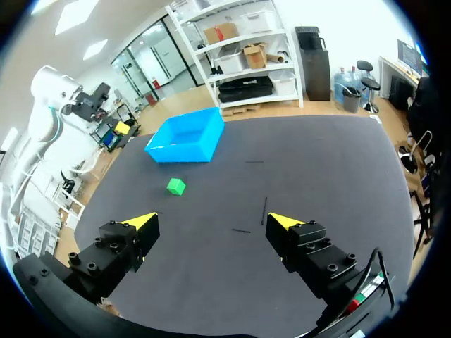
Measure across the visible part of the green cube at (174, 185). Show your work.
True size ≈ 4.3 cm
Endpoints: (168, 183), (184, 189)
Size in pixels = √((184 - 168)² + (189 - 183)²) = 17 px
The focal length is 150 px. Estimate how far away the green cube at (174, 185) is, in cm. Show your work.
Depth = focal length · true size / size in pixels = 150 · 4.3 / 17 = 37.9 cm
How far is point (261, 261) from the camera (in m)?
0.202
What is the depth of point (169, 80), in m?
3.527
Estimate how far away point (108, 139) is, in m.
3.140
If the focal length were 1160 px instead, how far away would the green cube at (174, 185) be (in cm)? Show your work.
Depth = focal length · true size / size in pixels = 1160 · 4.3 / 17 = 293.4 cm
